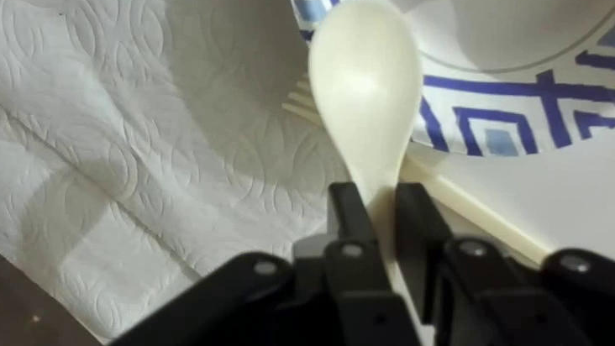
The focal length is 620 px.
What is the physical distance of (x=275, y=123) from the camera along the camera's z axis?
30.2 centimetres

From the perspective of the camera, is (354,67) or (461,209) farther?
(461,209)

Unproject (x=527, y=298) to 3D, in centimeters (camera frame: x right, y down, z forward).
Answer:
(3.6, 2.1, 10.6)

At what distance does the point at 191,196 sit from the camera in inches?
13.29

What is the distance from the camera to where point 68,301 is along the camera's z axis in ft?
1.346

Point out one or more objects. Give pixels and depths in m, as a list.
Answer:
- pale fork [476,212]: 0.293 m
- pale cream spoon [366,70]: 0.181 m
- blue-patterned bowl [535,107]: 0.239 m

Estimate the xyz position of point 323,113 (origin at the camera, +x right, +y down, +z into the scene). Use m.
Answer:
(0.005, -0.017, 0.178)

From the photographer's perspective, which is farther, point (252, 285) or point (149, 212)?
point (149, 212)

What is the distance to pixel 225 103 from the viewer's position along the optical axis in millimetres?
303

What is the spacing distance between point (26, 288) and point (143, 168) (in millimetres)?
1425

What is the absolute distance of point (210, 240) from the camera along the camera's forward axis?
0.350 m

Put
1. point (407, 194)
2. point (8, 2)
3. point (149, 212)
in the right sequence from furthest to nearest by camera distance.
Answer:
1. point (149, 212)
2. point (8, 2)
3. point (407, 194)

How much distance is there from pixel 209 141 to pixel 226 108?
22 millimetres

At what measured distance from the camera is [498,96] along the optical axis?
24.8 centimetres

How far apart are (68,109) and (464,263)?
26.4 centimetres

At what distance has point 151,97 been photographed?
1.023 feet

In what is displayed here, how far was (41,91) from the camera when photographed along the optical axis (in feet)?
1.069

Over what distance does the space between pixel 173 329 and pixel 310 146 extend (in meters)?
0.207
